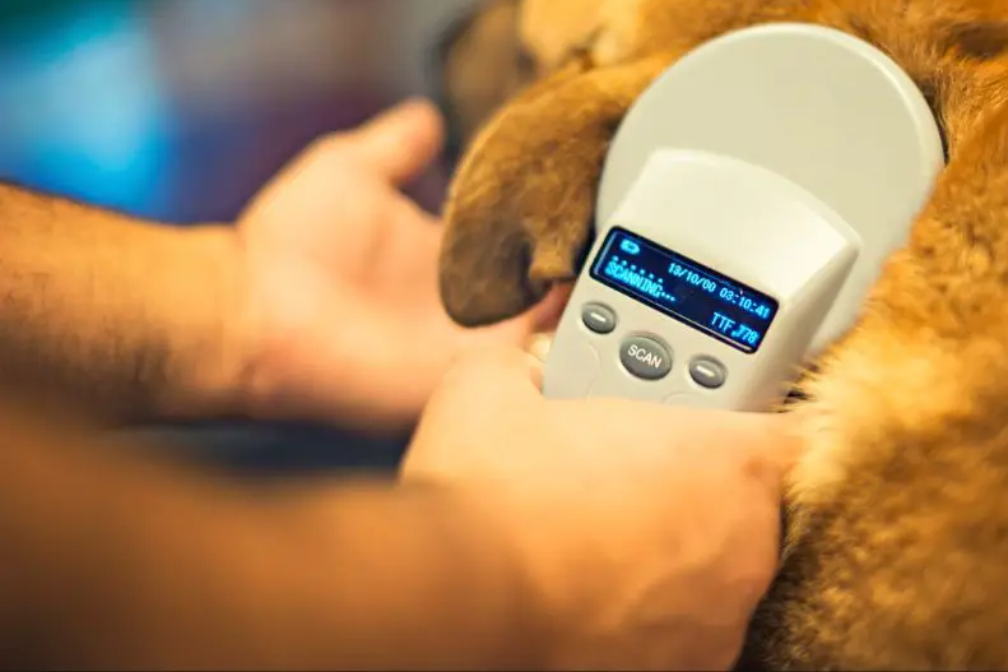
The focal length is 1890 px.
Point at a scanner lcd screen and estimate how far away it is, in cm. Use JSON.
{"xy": [684, 290], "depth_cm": 67.8}
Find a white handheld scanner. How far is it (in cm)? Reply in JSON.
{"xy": [744, 221], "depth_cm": 67.5}
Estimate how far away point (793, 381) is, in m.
0.665
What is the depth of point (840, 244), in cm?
66.4
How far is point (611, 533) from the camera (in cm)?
58.6
